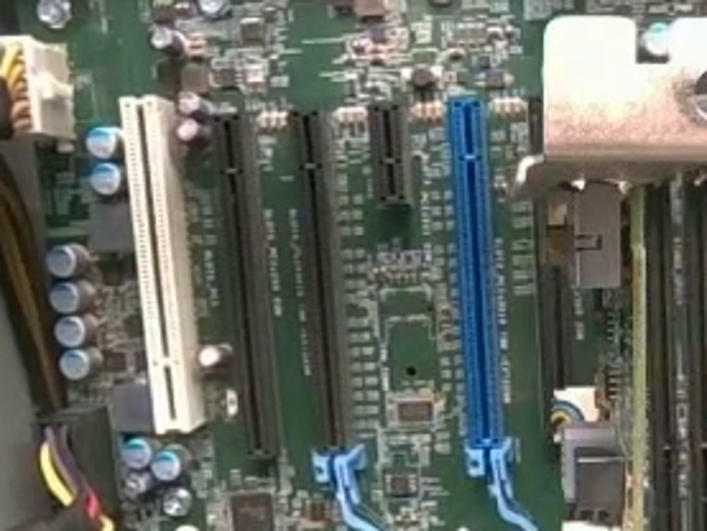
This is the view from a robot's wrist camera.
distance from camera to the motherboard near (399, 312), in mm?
274
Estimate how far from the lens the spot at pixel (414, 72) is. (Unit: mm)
268
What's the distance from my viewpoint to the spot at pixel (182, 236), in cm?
27.8
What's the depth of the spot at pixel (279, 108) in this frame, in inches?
10.9
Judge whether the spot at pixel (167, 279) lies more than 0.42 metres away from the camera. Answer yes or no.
No.
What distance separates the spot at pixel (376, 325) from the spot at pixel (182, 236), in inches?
2.2
